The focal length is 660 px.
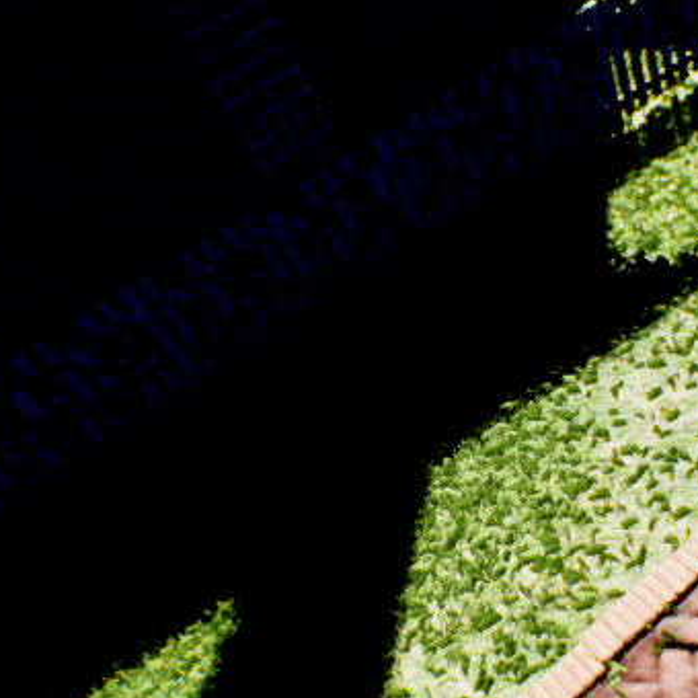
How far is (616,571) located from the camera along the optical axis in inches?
125

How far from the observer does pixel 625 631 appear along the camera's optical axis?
2.83m

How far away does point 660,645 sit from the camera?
108 inches

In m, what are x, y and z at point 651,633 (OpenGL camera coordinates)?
(1.47, -1.38, -2.84)

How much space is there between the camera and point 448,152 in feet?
22.1

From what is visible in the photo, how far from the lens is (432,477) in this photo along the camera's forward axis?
430 cm

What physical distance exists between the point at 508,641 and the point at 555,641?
240 mm

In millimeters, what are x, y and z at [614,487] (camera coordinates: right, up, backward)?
(1586, -829, -3621)

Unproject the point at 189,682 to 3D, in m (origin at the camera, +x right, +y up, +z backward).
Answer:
(-0.90, -1.97, -3.86)

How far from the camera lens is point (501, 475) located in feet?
13.1

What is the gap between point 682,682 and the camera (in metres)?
2.60

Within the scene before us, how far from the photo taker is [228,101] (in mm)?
8865

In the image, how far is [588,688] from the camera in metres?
2.76
